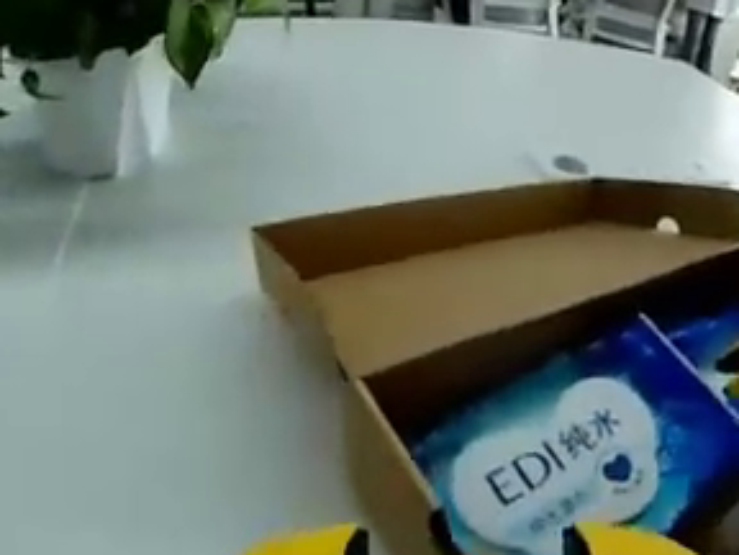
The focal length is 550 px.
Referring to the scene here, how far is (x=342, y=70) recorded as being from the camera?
0.72 m

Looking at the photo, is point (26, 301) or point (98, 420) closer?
point (98, 420)

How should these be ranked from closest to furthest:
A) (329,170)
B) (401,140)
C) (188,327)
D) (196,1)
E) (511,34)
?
(188,327), (196,1), (329,170), (401,140), (511,34)

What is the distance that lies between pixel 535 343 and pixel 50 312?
0.33m

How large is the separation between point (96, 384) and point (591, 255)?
331 millimetres

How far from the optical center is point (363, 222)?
0.36 meters

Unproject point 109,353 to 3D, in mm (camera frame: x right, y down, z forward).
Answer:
(-170, 46, 321)

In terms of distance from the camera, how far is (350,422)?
224 mm

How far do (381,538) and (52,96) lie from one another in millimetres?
415

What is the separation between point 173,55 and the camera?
0.34 m

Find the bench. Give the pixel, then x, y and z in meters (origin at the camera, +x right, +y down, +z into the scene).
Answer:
(16, 425), at (-0.220, 0.085, 0.271)

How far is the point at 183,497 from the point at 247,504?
0.04 meters

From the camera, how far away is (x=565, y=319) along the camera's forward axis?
0.824ft

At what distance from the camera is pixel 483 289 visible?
30.0cm

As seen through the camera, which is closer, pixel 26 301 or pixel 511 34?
pixel 26 301

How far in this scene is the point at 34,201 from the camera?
0.44 meters

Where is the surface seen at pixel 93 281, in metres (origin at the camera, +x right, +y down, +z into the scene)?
(-0.208, 0.002, 0.369)

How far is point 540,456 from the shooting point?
0.23 metres
